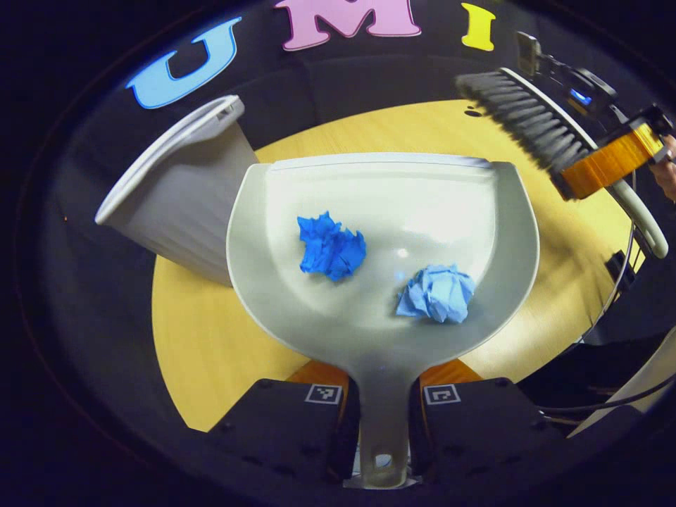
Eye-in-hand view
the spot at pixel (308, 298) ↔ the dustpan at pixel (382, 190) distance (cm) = 9.4
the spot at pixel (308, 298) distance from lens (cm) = 14.5
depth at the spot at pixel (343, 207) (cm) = 14.9
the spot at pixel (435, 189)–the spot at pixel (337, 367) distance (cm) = 13.8
